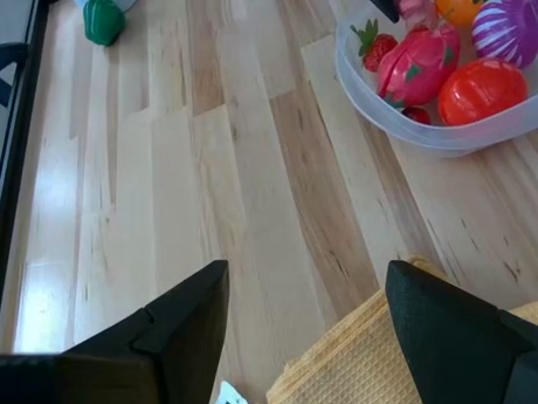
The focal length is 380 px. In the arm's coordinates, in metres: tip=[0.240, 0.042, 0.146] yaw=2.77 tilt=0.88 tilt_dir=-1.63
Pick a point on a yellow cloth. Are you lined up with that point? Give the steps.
Yellow cloth: pixel (346, 382)
Where the gripper would land if lowered straight down: (377, 341)
Gap right in the picture ≈ -0.020 m
Gap up in the picture ≈ -0.020 m
Picture right, in the arm's axes = (cos(yaw), sin(yaw)) = (cos(2.77), sin(2.77)) = (-0.932, 0.363)
Picture up, in the arm's axes = (-sin(yaw), cos(yaw)) = (-0.363, -0.932)
Move = gap right × picture right + gap up × picture up = -0.020 × (-0.932, 0.363) + (-0.020) × (-0.363, -0.932) = (0.026, 0.011) m
Target = tip + move = (0.240, 0.042) + (0.026, 0.011) = (0.266, 0.053) m
Distance to move = √(0.026² + 0.011²) = 0.028 m
Lined up (within 0.02 m)? 0.028 ≥ 0.02, so no
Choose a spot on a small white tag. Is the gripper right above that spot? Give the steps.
Small white tag: pixel (227, 403)
Where the gripper would land if lowered straight down: (377, 341)
Gap right in the picture ≈ -0.115 m
Gap up in the picture ≈ -0.030 m
Picture right, in the arm's axes = (cos(yaw), sin(yaw)) = (cos(2.77), sin(2.77)) = (-0.932, 0.363)
Picture up, in the arm's axes = (-sin(yaw), cos(yaw)) = (-0.363, -0.932)
Move = gap right × picture right + gap up × picture up = -0.115 × (-0.932, 0.363) + (-0.030) × (-0.363, -0.932) = (0.118, -0.014) m
Target = tip + move = (0.240, 0.042) + (0.118, -0.014) = (0.358, 0.028) m
Distance to move = √(0.118² + (-0.014)²) = 0.119 m
Lined up (within 0.02 m)? 0.119 ≥ 0.02, so no
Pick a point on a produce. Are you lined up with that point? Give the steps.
Produce: pixel (484, 88)
Where the gripper would land if lowered straight down: (377, 341)
Gap right in the picture ≈ 0.091 m
Gap up in the picture ≈ 0.160 m
Picture right, in the arm's axes = (cos(yaw), sin(yaw)) = (cos(2.77), sin(2.77)) = (-0.932, 0.363)
Picture up, in the arm's axes = (-sin(yaw), cos(yaw)) = (-0.363, -0.932)
Move = gap right × picture right + gap up × picture up = 0.091 × (-0.932, 0.363) + 0.160 × (-0.363, -0.932) = (-0.143, -0.116) m
Target = tip + move = (0.240, 0.042) + (-0.143, -0.116) = (0.097, -0.074) m
Distance to move = √((-0.143)² + (-0.116)²) = 0.184 m
Lined up (within 0.02 m)? 0.184 ≥ 0.02, so no
